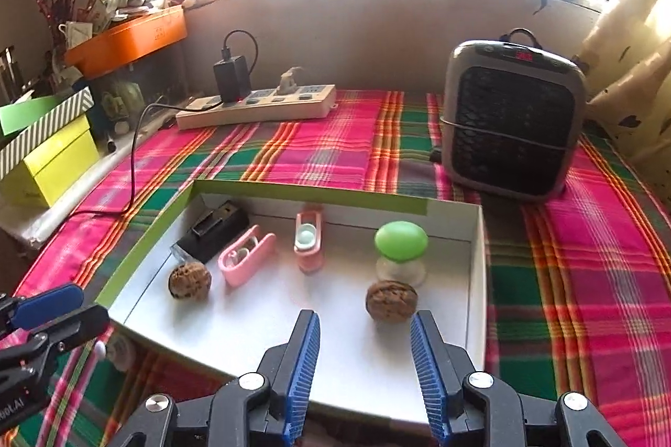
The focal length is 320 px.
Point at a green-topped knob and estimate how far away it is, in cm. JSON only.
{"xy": [400, 240], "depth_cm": 19.5}
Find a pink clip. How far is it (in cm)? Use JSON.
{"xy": [246, 254], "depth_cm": 22.2}
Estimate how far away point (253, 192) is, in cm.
24.8
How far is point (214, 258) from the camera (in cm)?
23.3
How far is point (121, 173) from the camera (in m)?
0.358
